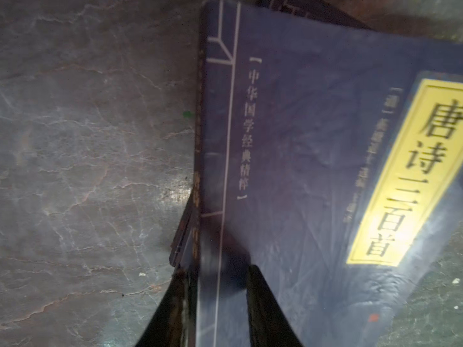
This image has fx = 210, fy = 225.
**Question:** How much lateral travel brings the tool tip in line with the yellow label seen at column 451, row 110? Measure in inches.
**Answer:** Close to 3.7 inches right.

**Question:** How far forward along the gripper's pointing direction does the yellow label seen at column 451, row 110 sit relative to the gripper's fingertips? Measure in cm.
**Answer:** Roughly 2.2 centimeters.

